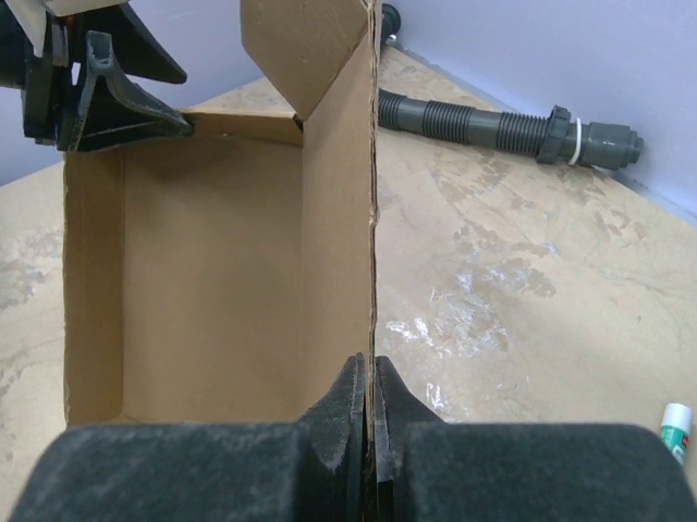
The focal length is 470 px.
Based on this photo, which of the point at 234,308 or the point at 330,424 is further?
the point at 234,308

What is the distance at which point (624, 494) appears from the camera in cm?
2.9

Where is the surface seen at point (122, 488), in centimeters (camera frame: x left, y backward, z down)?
(1.5, -3.2, 1.5)

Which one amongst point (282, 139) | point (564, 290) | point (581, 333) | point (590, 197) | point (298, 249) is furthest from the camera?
point (590, 197)

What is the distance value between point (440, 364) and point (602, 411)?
14.1cm

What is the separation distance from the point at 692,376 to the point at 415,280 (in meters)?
0.263

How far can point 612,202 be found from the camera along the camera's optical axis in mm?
527

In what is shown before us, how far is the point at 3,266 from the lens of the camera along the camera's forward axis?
0.593 metres

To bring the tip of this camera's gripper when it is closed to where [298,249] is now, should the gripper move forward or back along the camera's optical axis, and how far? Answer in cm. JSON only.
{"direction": "forward", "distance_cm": 23.9}

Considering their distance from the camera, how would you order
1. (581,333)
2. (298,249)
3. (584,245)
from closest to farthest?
(298,249) → (581,333) → (584,245)

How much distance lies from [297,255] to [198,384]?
0.138 m

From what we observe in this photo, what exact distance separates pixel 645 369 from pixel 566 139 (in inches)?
10.87

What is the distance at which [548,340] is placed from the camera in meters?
0.429

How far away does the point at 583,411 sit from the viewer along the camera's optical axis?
0.384 m

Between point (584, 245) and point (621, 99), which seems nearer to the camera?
point (584, 245)

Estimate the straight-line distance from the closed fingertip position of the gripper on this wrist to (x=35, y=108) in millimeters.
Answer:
242

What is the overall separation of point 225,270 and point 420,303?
7.66 inches

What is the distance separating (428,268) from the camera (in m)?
0.503

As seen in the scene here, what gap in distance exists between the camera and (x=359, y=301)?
0.515 ft

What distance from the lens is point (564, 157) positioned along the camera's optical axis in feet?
1.815

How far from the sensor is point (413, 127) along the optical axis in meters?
0.634

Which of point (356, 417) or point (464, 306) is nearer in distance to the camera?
point (356, 417)

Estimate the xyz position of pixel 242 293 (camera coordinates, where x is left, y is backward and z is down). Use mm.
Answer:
(87, -394, 26)

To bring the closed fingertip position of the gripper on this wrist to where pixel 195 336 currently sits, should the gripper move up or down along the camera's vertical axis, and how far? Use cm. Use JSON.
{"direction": "down", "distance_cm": 3.5}

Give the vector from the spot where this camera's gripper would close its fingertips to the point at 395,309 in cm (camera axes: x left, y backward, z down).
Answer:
(-4.1, -32.8, 2.1)

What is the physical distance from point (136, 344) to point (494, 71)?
0.600 meters

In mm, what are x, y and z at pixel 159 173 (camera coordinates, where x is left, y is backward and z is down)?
(152, -392, -71)
